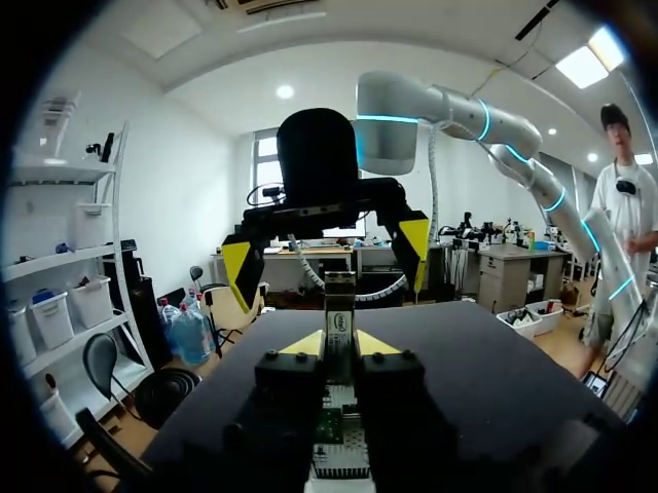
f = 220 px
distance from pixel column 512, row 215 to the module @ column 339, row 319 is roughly 356.0 cm
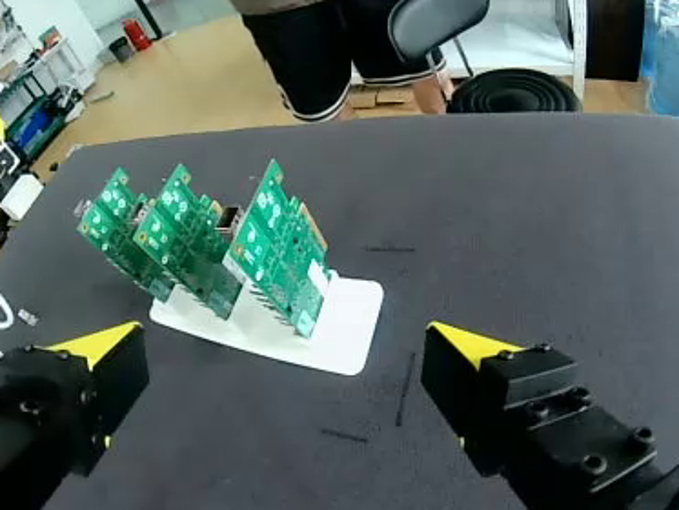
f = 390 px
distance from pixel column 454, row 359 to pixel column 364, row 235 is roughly 24.7 cm
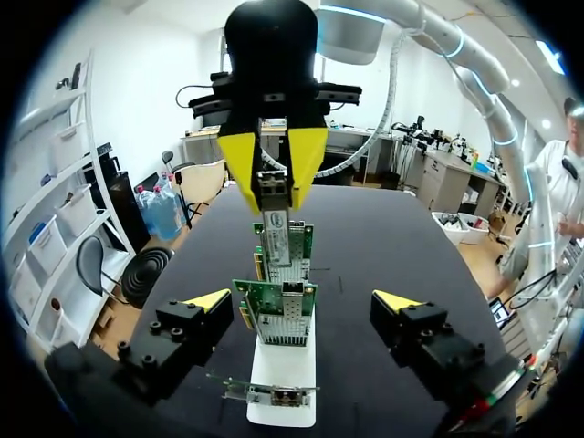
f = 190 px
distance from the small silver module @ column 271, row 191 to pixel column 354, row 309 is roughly 23.9 cm
